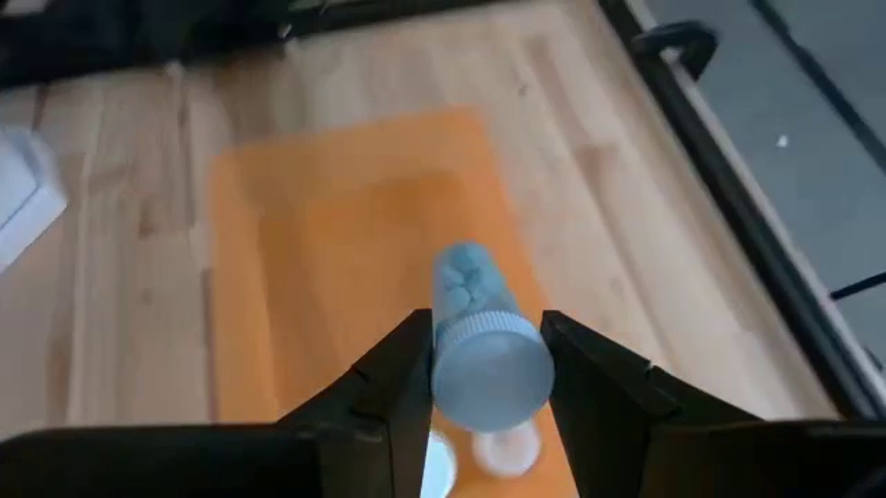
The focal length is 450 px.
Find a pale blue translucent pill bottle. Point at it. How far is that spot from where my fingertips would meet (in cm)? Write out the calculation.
Where the fingertips would meet: at (492, 327), depth: about 10.9 cm
Pale blue translucent pill bottle: at (476, 332), depth: about 8.9 cm
Forward = object depth - fingertip depth = 8.9 - 10.9 = -2.0 cm
Right of the fingertips: about -0.5 cm
Down from the fingertips: about -0.2 cm
Total distance = sqrt(forward^2 + right^2 + down^2) = sqrt((-2.0)^2 + (-0.5)^2 + (-0.2)^2) = 2.1 cm
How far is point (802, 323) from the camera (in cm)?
31.4
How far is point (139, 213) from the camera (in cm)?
35.3
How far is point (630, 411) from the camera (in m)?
0.063
